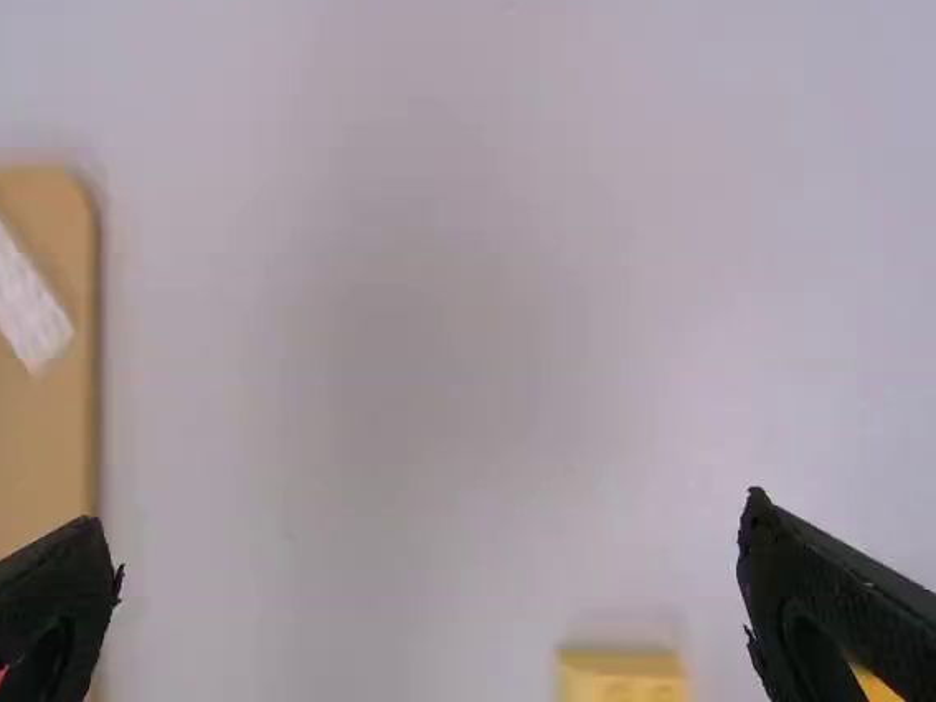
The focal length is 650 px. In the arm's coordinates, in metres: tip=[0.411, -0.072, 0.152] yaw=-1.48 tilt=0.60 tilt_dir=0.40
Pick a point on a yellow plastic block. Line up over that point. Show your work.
Yellow plastic block: at (593, 676)
Spot straight below the gripper: (512, 439)
Error right in the image ≈ 0.030 m
Error up in the image ≈ -0.089 m
Image right, in the arm's axes = (cos(yaw), sin(yaw)) = (cos(-1.48), sin(-1.48)) = (0.091, -0.996)
Image up, in the arm's axes = (-sin(yaw), cos(yaw)) = (0.996, 0.091)
Move = error right * image right + error up * image up = 0.030 * (0.091, -0.996) + (-0.089) * (0.996, 0.091) = (-0.086, -0.038) m
New position = tip + move = (0.411, -0.072) + (-0.086, -0.038) = (0.325, -0.110) m
Distance to move = sqrt((-0.086)^2 + (-0.038)^2) = 0.094 m
Lined up already (within 0.02 m)? 0.094 >= 0.02, so no
